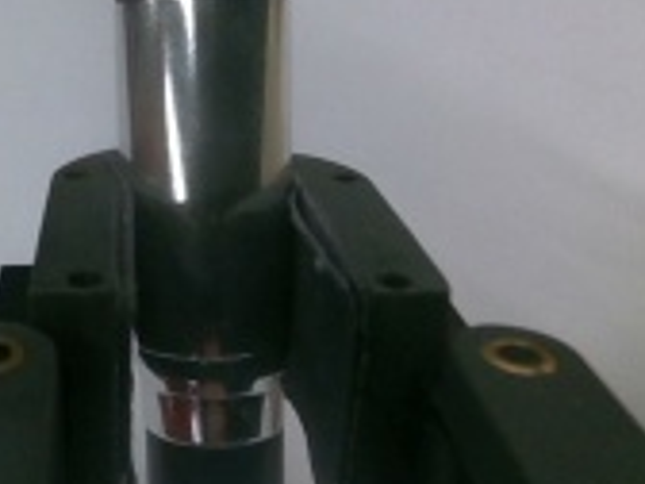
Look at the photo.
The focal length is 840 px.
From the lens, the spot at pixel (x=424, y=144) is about 9 inches away.
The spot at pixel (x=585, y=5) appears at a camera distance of 11 inches.
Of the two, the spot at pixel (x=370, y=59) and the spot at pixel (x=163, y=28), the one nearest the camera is the spot at pixel (x=163, y=28).
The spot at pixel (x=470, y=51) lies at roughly 10 inches from the camera.
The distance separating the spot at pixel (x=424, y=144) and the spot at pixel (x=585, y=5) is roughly 3 inches.
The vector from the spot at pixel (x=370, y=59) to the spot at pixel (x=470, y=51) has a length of 1 inch.
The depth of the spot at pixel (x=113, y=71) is 10 inches.
